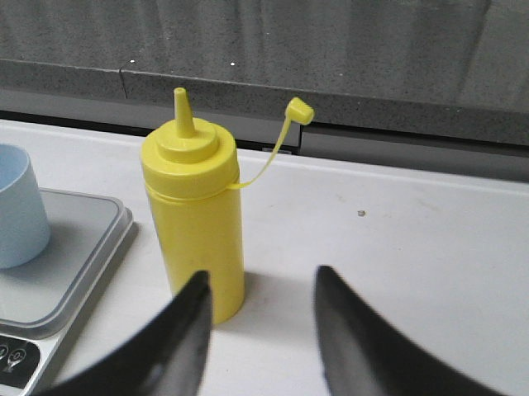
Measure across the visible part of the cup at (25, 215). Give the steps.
Physical size ≈ 9.2 cm
Endpoints: (25, 151), (25, 261)
Apparent size = 261 − 151 = 110 px
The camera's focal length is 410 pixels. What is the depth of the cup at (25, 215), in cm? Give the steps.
Depth = focal length × physical size / apparent size = 410 × 9.2 / 110 = 34.3 cm
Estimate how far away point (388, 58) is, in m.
0.53
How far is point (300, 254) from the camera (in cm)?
39.9
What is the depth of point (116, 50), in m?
0.54
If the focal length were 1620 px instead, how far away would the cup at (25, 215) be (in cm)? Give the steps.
Depth = focal length × physical size / apparent size = 1620 × 9.2 / 110 = 135.5 cm
